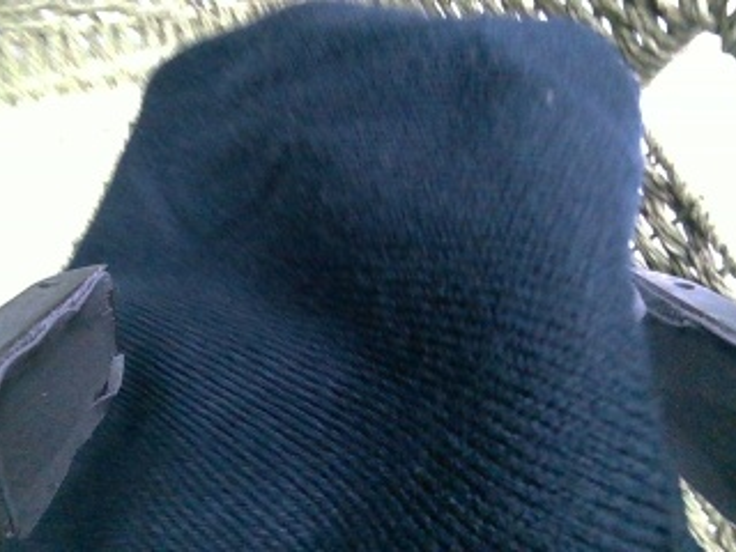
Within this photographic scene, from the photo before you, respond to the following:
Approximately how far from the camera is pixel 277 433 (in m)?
0.073

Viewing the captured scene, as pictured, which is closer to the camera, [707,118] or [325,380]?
[325,380]

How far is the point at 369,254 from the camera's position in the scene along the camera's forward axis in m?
0.076

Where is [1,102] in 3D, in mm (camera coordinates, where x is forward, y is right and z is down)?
(207, -163, -78)

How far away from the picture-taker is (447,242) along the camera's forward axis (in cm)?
7.7

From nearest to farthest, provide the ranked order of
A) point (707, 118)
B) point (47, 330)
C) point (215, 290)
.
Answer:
point (47, 330), point (215, 290), point (707, 118)

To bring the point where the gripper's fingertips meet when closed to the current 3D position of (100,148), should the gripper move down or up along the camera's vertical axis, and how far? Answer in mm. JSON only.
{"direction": "up", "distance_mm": 63}

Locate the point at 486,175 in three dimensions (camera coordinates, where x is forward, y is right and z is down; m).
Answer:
(0.079, 0.018, -0.015)

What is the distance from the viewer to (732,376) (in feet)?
0.222

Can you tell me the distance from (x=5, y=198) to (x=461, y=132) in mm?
193

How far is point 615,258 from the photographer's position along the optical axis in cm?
6.7

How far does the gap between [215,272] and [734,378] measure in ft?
0.281

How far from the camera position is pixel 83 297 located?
0.249 ft

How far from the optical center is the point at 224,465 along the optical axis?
0.241 ft

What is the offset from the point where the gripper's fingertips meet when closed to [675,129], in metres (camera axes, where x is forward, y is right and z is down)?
(0.158, 0.159, -0.083)

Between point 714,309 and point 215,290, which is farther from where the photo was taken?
point 215,290

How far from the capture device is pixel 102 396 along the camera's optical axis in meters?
0.083

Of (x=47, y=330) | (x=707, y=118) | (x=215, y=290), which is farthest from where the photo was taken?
(x=707, y=118)

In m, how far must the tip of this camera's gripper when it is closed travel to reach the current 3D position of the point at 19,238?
0.154

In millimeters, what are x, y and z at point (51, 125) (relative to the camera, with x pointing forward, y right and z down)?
(206, -139, -66)

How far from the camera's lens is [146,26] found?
23.3 cm

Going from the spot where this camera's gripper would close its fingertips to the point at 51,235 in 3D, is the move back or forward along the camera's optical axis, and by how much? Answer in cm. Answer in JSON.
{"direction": "forward", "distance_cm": 7.1}

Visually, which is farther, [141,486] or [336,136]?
[336,136]

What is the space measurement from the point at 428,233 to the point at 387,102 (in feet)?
0.101

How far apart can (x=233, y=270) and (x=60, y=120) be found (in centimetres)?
16.9
